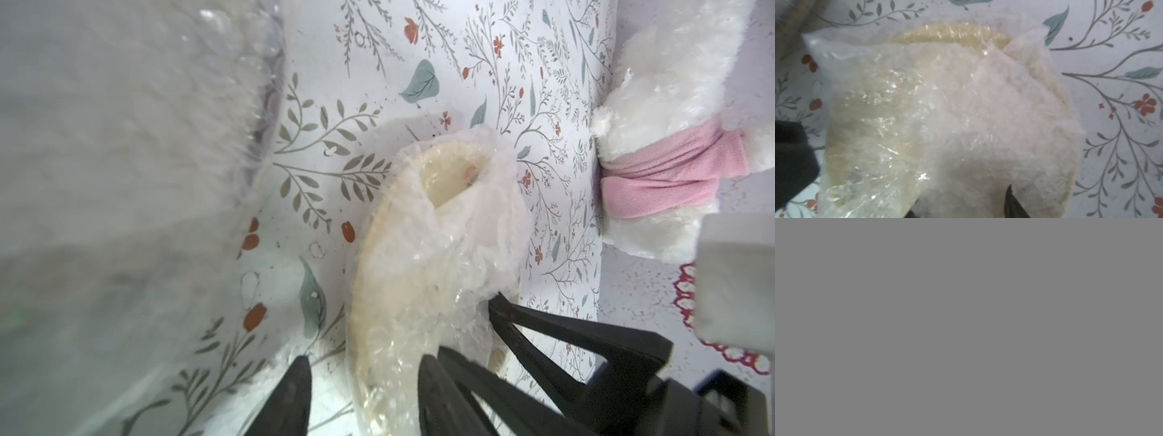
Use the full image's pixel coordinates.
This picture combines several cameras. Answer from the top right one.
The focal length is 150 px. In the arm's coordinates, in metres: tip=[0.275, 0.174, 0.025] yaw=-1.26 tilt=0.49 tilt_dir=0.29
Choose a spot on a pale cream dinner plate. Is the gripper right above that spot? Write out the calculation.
Pale cream dinner plate: at (940, 32)
Spot straight below the gripper: (967, 193)
Offset right in the picture ≈ -0.019 m
Offset up in the picture ≈ 0.103 m
Picture right, in the arm's axes = (cos(yaw), sin(yaw)) = (cos(-1.26), sin(-1.26)) = (0.306, -0.952)
Picture up, in the arm's axes = (-sin(yaw), cos(yaw)) = (0.952, 0.306)
Move = offset right × picture right + offset up × picture up = -0.019 × (0.306, -0.952) + 0.103 × (0.952, 0.306) = (0.092, 0.050) m
New position = tip + move = (0.275, 0.174) + (0.092, 0.050) = (0.367, 0.224) m
Distance to move = √(0.092² + 0.050²) = 0.105 m
Lined up (within 0.02 m)? 0.105 ≥ 0.02, so no
